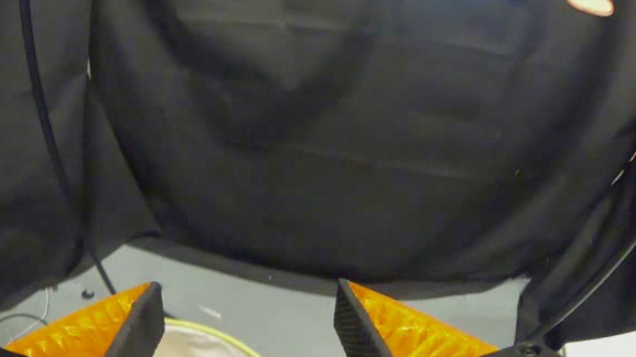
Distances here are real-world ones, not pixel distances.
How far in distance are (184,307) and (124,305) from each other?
3.160 ft

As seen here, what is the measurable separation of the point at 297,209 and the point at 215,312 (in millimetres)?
423

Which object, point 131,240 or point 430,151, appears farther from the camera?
point 131,240

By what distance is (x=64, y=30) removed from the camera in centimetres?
71.2

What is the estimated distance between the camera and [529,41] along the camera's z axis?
2.395 feet

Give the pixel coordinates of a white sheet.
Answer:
[632, 355]

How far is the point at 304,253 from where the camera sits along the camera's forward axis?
1104 mm

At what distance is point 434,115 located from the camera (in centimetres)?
85.9

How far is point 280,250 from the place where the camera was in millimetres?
1106

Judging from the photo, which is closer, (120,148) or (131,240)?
(120,148)

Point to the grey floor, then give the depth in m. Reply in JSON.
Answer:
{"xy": [250, 299], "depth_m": 1.006}

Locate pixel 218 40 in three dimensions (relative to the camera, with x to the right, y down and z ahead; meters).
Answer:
(-0.240, -0.392, 0.793)

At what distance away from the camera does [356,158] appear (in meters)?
0.929

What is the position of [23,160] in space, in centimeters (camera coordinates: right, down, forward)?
(-77.2, -3.2, 69.7)

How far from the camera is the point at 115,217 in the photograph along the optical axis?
1051mm

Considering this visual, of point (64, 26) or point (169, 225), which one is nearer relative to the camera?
point (64, 26)

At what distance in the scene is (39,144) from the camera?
730 millimetres

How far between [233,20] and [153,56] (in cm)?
25.4

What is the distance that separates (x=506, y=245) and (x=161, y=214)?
113.6 cm
